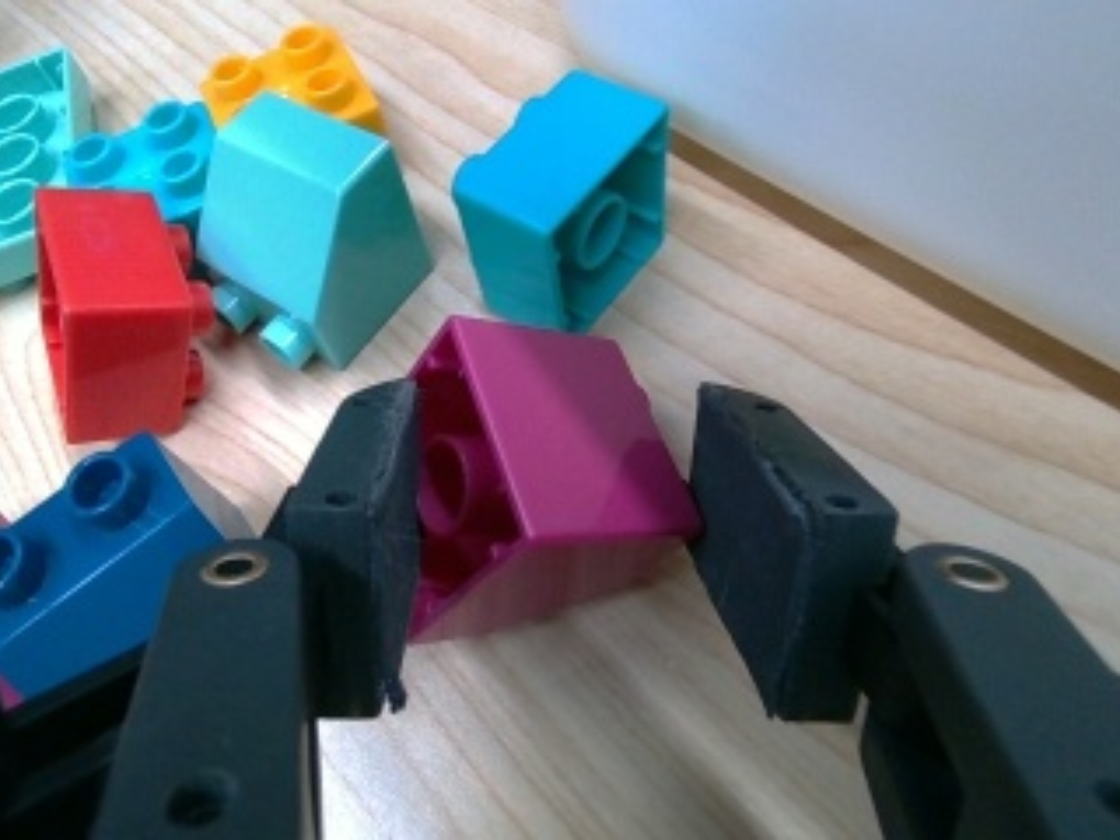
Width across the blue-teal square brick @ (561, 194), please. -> 4.2cm.
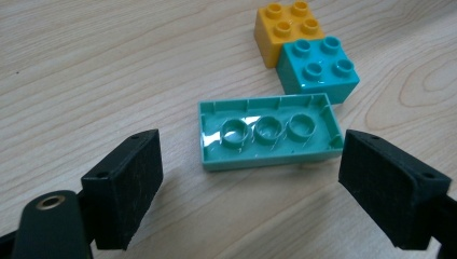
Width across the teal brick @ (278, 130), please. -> 3.2cm.
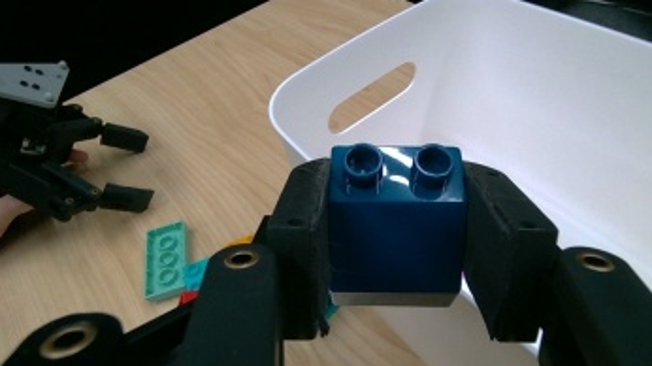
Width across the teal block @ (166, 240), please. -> 3.1cm.
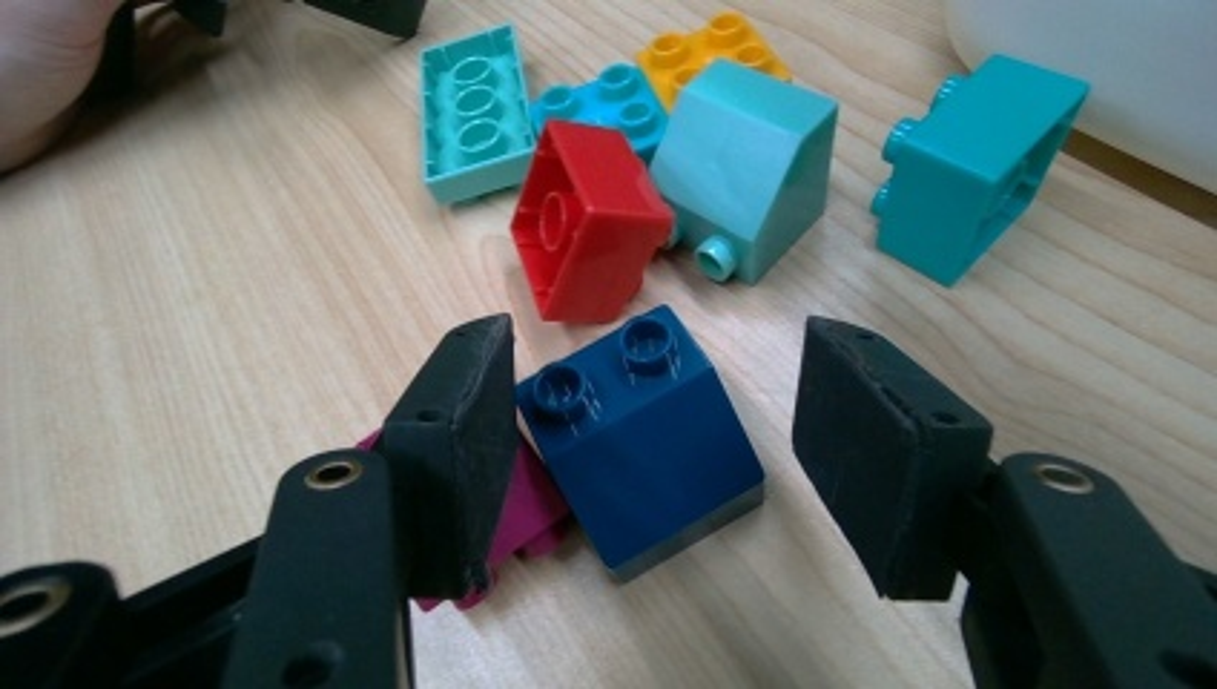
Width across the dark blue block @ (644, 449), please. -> 3.0cm.
